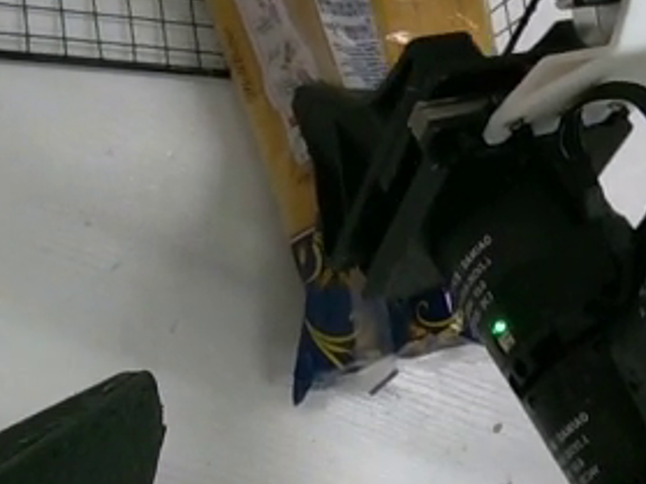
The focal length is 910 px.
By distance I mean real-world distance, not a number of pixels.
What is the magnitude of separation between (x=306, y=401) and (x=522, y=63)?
0.179 metres

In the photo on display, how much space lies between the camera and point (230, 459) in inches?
13.92

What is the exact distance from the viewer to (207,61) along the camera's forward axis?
39.1cm

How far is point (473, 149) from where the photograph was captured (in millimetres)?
244

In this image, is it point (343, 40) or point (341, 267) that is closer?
point (341, 267)

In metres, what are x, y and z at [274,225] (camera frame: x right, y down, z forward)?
(-0.019, -0.006, 0.386)

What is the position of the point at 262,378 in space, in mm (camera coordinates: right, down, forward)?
(-23, 55, 367)

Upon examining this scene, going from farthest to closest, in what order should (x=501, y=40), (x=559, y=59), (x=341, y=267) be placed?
(x=501, y=40) > (x=341, y=267) > (x=559, y=59)

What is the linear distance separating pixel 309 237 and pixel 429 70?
0.122 m

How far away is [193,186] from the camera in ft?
1.233

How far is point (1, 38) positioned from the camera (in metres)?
0.361

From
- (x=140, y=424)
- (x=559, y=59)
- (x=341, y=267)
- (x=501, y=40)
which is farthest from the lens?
(x=501, y=40)

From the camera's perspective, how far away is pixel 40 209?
0.351 meters

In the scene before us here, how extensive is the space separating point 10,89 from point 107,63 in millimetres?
37

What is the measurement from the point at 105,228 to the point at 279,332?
0.078 m

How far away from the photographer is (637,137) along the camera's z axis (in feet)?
1.593

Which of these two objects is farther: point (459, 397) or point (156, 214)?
point (459, 397)

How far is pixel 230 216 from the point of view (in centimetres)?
37.9

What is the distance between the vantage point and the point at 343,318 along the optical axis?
344mm

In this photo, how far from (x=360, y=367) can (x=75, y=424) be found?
231mm

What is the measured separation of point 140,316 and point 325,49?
12.7 cm

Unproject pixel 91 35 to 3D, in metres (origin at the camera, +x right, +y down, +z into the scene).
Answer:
(-0.089, -0.080, 0.375)

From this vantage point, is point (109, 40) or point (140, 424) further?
point (109, 40)
